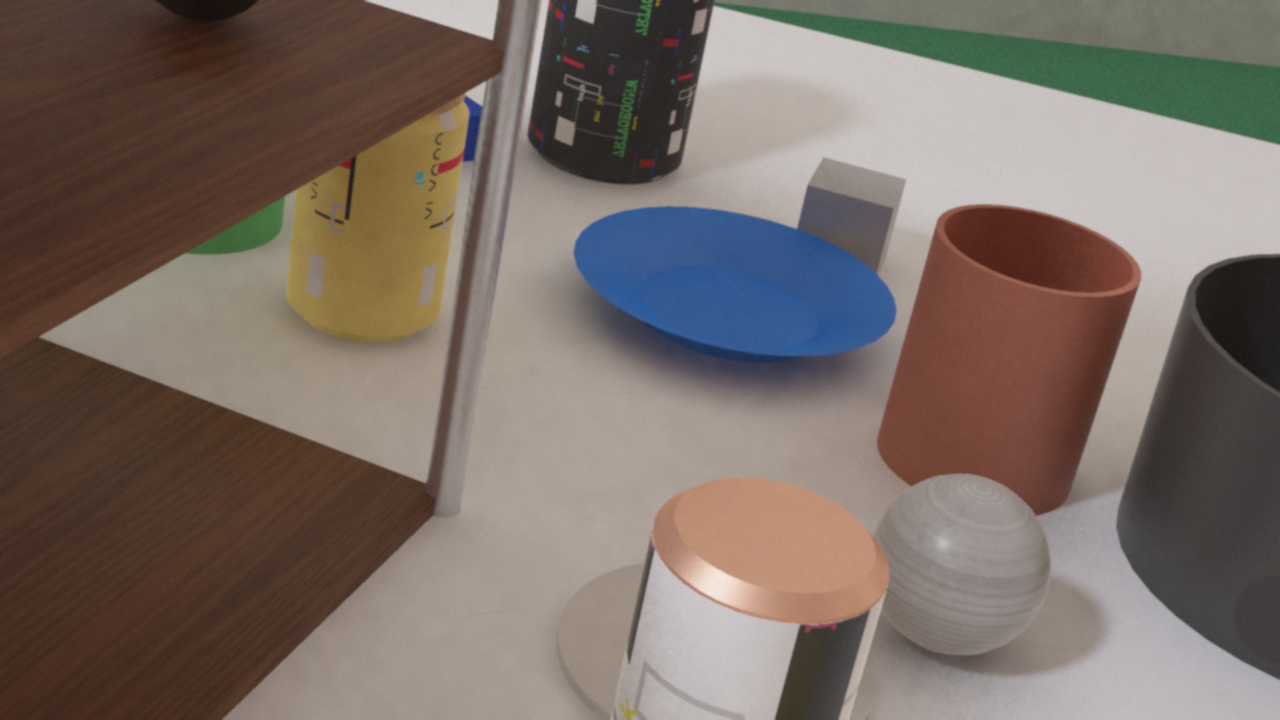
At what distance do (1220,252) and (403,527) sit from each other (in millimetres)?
546

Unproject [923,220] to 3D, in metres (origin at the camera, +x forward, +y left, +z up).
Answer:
(0.959, -0.143, 0.071)

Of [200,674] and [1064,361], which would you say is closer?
[200,674]

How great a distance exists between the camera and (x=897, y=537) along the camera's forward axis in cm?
60.2

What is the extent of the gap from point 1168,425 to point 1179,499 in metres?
0.027

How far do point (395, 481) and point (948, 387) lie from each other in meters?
0.205

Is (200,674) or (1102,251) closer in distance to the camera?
(200,674)

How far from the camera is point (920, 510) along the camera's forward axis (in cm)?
60.1

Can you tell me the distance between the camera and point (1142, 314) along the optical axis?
2.961 feet

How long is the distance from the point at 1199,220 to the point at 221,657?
2.184ft

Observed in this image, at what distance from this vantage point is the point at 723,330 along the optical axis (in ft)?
2.615

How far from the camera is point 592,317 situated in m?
0.795

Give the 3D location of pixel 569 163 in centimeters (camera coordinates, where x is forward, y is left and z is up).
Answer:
(92.0, 3.4, 9.5)

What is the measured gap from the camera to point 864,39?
4.209 metres

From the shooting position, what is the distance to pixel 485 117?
57.7cm

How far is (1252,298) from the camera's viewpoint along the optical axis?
73.7 centimetres
